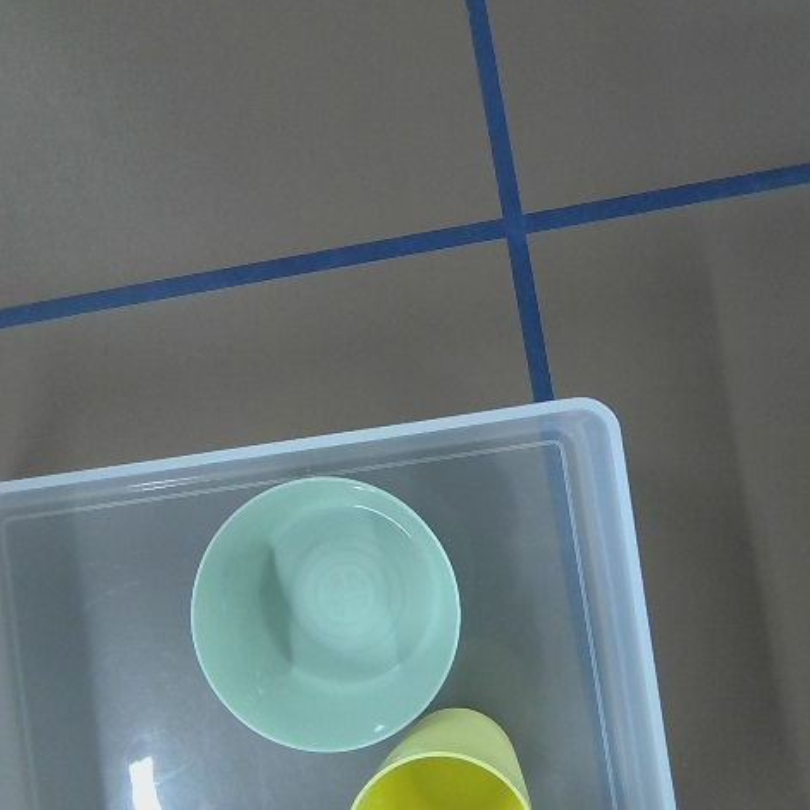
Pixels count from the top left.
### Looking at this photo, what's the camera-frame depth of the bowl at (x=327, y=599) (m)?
Estimated at 0.391 m.

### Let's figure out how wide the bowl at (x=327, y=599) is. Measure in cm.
It's about 12.4 cm across.

